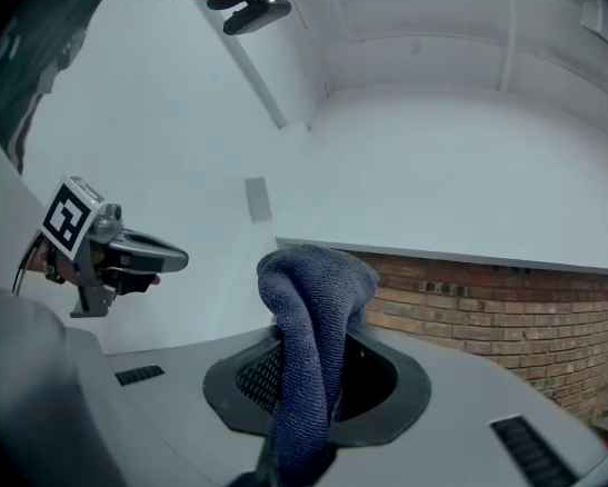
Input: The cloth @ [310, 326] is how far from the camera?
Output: It's 86 mm away.
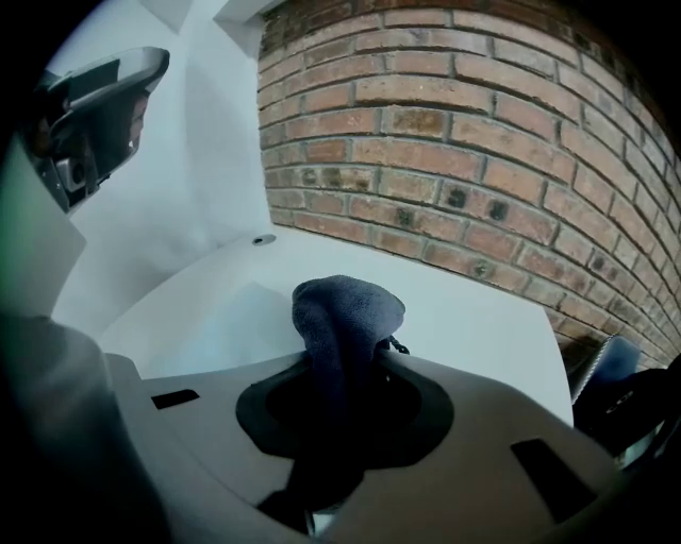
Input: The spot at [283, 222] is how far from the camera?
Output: It's 475 mm away.
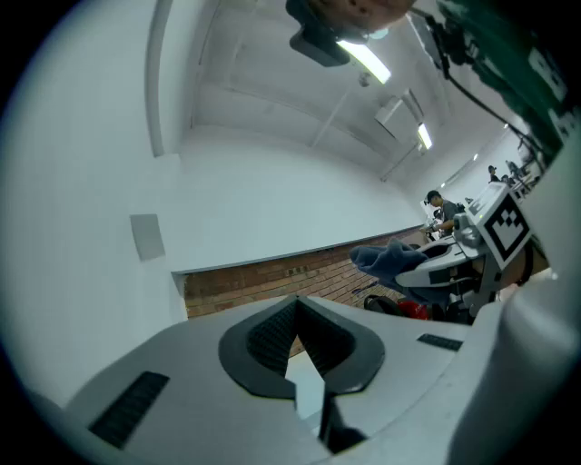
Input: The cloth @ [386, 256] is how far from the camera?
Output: It's 172 mm away.
